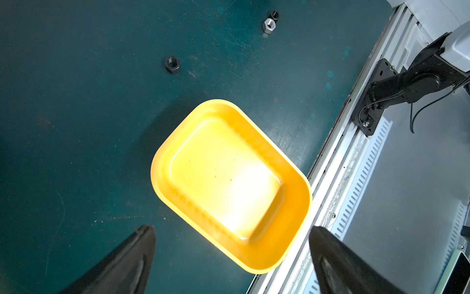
To slide the black nut @ (172, 61) toward the silver nut @ (268, 25), which way do I push it, right or left, from the camera's view?
Answer: right
If the silver nut @ (268, 25) tows the black nut @ (172, 61) behind it, which way is the pair heading in the image, right or left?
Answer: right
